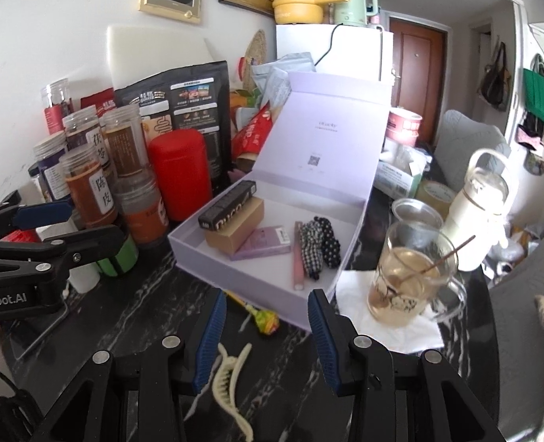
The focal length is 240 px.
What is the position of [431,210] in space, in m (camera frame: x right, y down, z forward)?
(0.283, -0.021, 0.365)

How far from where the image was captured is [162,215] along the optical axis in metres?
0.373

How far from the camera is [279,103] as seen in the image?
0.498 m

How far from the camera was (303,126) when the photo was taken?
458 mm

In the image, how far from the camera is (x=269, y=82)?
60.3 centimetres

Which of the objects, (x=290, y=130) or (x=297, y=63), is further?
(x=297, y=63)

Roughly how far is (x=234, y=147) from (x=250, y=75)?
309 mm

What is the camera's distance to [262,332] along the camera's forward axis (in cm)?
25.3

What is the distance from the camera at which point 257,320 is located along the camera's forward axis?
25.2 cm

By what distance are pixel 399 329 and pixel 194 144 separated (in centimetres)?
40.0

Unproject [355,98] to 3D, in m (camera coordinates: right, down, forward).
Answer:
(0.174, -0.256, 0.444)

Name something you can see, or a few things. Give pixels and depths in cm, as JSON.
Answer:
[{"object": "metal cup", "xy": [417, 213], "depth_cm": 38.8}, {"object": "lollipop", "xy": [264, 320], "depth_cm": 24.9}, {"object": "open lilac box", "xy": [232, 281], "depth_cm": 28.4}, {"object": "tan carton", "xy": [234, 225], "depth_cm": 33.0}, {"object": "cream hair clip", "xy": [228, 380], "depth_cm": 20.8}, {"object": "checked scrunchie", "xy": [318, 247], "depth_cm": 33.1}]

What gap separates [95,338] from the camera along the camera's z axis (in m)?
0.233

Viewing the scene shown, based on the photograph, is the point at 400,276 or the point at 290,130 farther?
the point at 290,130

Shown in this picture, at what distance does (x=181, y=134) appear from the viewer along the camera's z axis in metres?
0.377

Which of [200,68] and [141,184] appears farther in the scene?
[200,68]

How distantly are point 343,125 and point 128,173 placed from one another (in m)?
0.389

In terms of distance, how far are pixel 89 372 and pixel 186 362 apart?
3.6 centimetres
